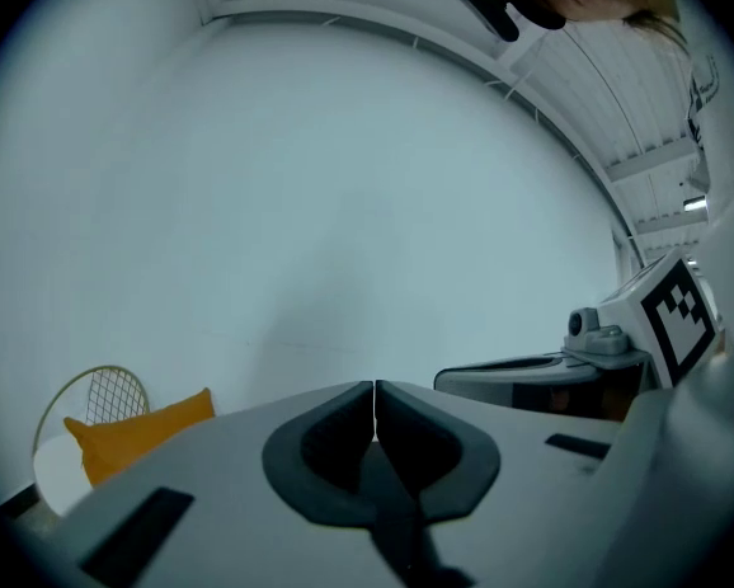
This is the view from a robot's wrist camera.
Between pixel (544,269) and pixel (259,337), the more distant from the lens is pixel (544,269).
Going straight from pixel (426,213) to pixel (427,333) covers 43.4 centimeters.
The camera is separated from pixel (335,123) by 57.6 centimeters.
The range from the camera to pixel (427,333) is 64.1 centimeters.
The camera is separated from pixel (426,213) by 65.6 centimeters.
Pixel (437,352) sits 64.4 centimeters from the camera.
Along the camera's viewing axis, pixel (400,354) is 61.2 centimeters out.
